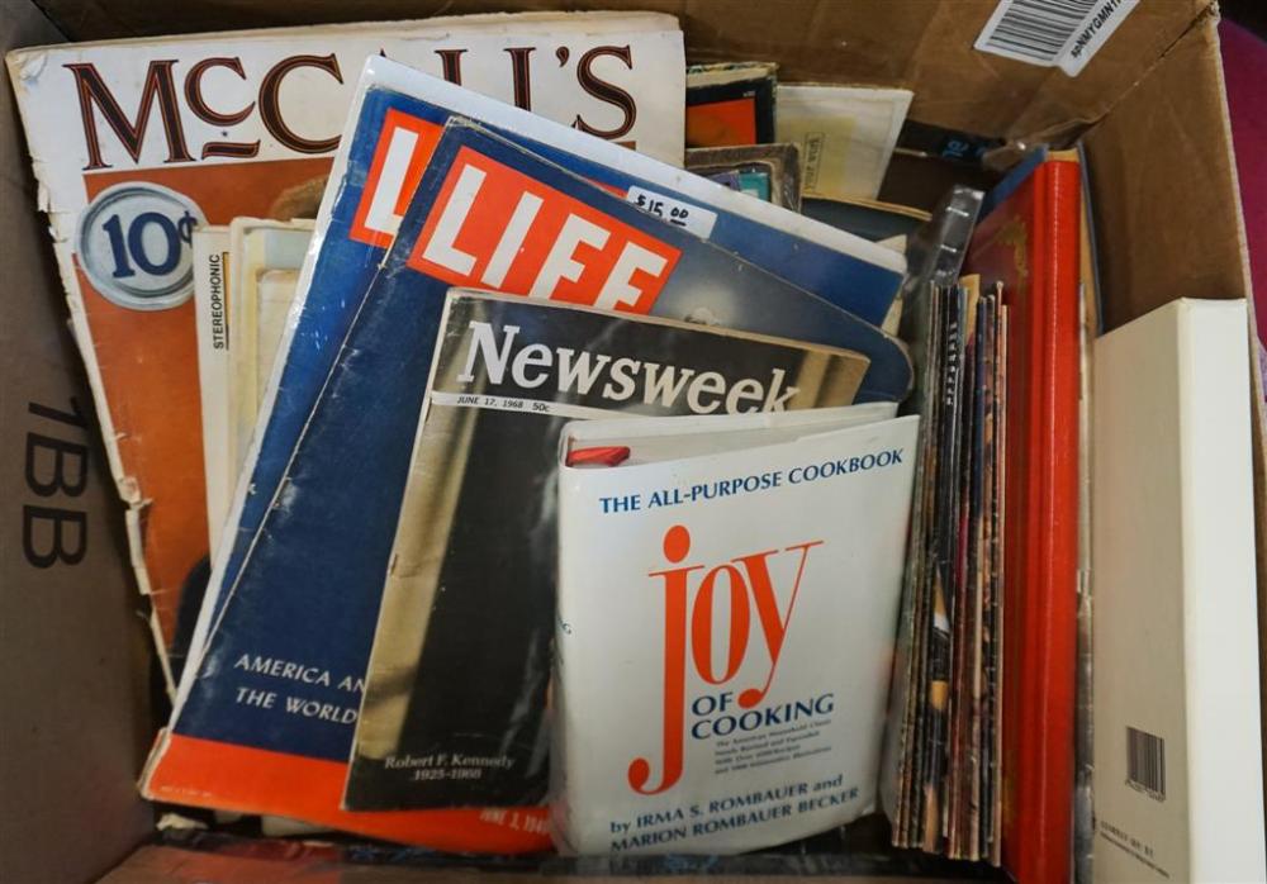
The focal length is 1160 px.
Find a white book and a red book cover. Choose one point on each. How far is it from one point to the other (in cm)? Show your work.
White book: pixel (726, 627), depth ~ 56.9 cm
Red book cover: pixel (1042, 508), depth ~ 54.2 cm
Offset in the image plane ~ 15.7 cm
Depth offset = 56.9 - 54.2 = 2.7 cm
Distance = sqrt(offset in the image plane**2 + depth offset**2) = sqrt(15.7**2 + 2.7**2) = 15.9 cm
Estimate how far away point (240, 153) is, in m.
0.589
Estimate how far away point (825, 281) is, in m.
0.586
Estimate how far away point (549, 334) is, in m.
0.534
